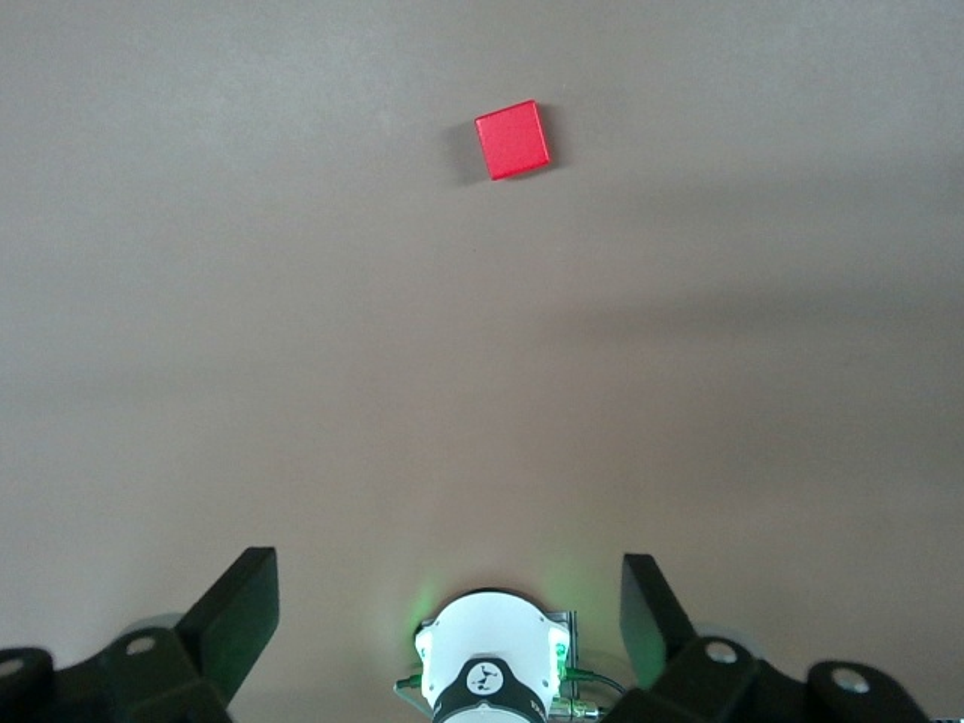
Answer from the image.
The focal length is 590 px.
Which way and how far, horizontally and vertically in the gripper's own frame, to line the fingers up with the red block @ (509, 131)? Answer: 28 mm to the right; 222 mm up
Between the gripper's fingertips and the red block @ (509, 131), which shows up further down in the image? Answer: the gripper's fingertips
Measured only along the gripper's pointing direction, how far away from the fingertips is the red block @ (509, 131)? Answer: roughly 317 mm
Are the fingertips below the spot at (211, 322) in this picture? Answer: yes
